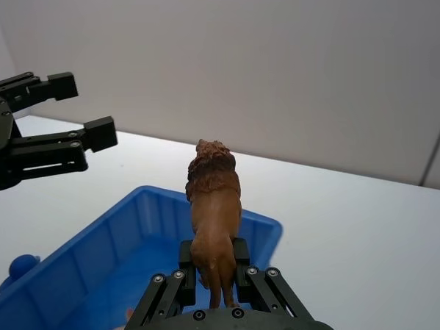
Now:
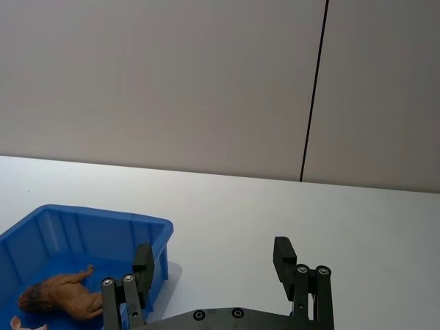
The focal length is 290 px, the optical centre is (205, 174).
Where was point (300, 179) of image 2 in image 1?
[421, 183]
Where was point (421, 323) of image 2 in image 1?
out of view
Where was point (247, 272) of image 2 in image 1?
[361, 292]
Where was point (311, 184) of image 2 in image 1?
[435, 190]
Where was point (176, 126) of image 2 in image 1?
[276, 108]
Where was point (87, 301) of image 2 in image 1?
hidden
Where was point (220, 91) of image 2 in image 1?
[336, 71]
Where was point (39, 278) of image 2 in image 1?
[134, 260]
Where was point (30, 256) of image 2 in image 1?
[127, 236]
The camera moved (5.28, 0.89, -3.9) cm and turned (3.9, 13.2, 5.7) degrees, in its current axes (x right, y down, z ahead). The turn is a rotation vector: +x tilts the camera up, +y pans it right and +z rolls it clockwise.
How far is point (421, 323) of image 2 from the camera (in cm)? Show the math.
In image 1: out of view, so can't triangulate
Estimated depth ≈ 29.8 cm
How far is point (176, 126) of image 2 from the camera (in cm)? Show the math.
In image 1: (276, 108)
Lens distortion: small
With the camera's turn undone = (276, 108) rotated by (-3.9, -13.2, -5.7) degrees = (202, 127)
Shift in x = 202 − 176 = 26 px
Pixels from centre = 202 − 205 = -3 px
Depth = (focal length × move right − pixels from centre × move ahead) / shift = (290 × 5.28 − (-3) × (-3.9)) / 26 = (1531.2 − 11.7) / 26 = 1519.5 / 26 = 58.4 cm
